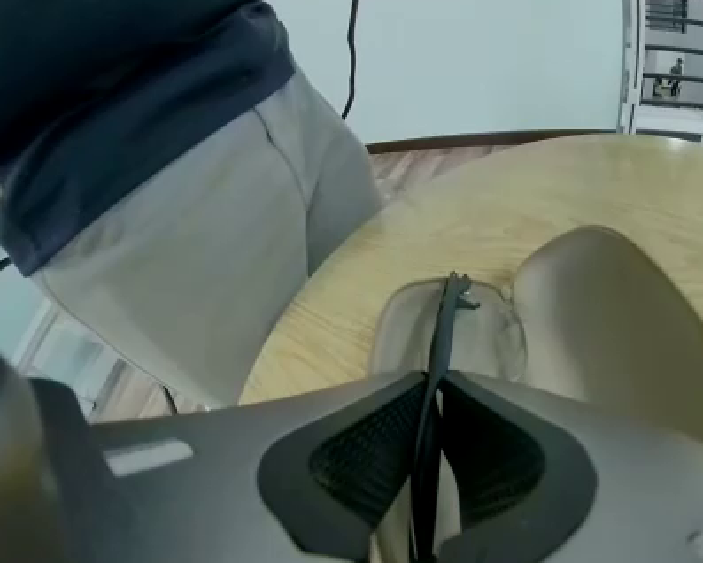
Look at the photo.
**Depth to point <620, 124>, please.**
I'd say 0.820 m.

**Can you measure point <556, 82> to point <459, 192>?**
Around 1.517 m.

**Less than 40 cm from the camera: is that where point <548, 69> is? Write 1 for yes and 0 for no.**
0

